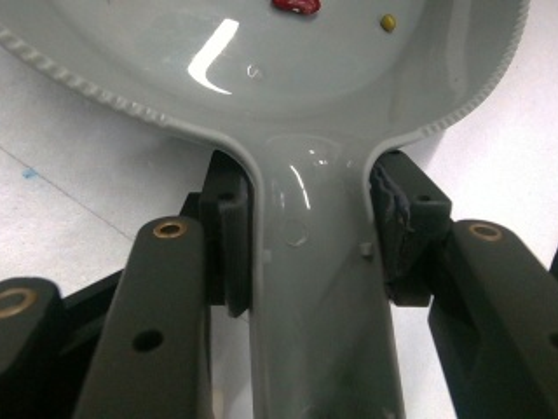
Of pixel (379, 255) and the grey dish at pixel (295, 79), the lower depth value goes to pixel (379, 255).
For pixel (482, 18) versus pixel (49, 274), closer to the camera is pixel (49, 274).
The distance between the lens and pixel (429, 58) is 12.2 cm.
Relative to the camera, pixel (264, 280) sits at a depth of 7.0 cm.
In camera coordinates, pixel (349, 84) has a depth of 12.4 cm.
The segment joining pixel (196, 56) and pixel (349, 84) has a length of 5.0 cm.
